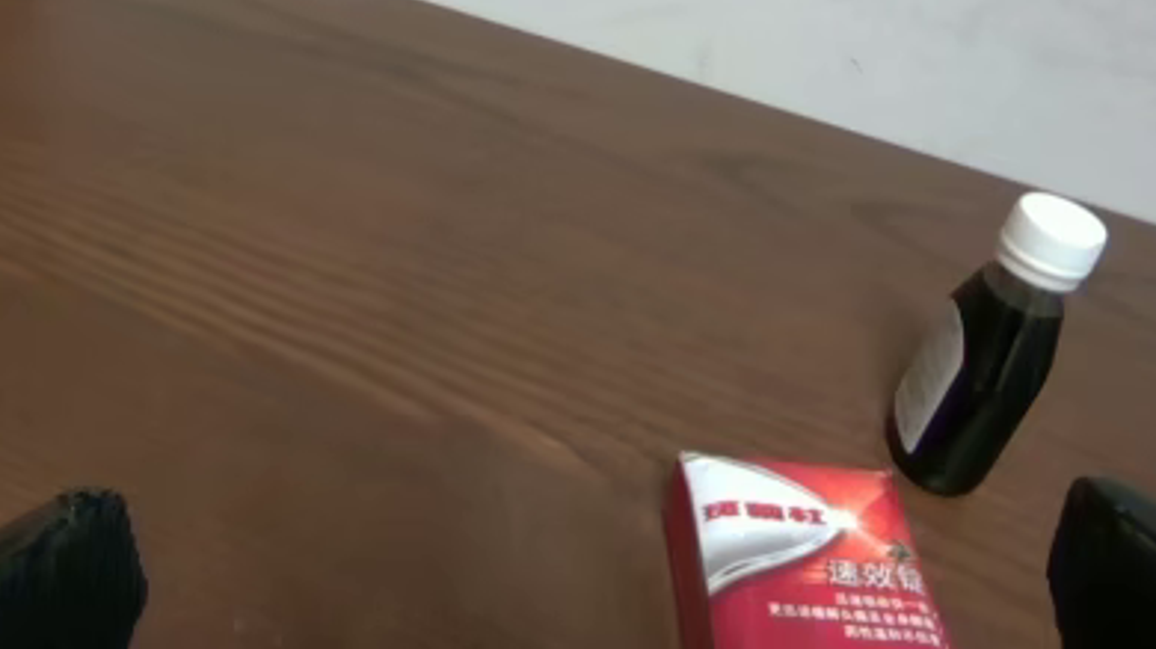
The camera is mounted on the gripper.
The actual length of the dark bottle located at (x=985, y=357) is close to 11.5 cm.
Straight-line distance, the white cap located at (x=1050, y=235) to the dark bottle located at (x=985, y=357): 4.8 cm.
